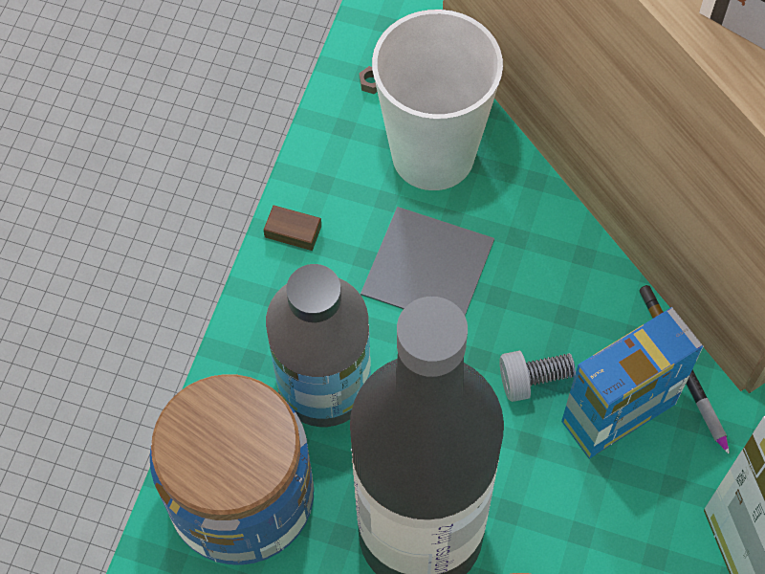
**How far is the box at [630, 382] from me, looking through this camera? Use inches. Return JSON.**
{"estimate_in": 32.5}

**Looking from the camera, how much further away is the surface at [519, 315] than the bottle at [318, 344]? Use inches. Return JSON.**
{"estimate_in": 5.1}

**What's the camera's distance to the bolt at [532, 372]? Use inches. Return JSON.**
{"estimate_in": 35.7}

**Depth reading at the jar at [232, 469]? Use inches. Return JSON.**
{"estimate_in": 31.5}

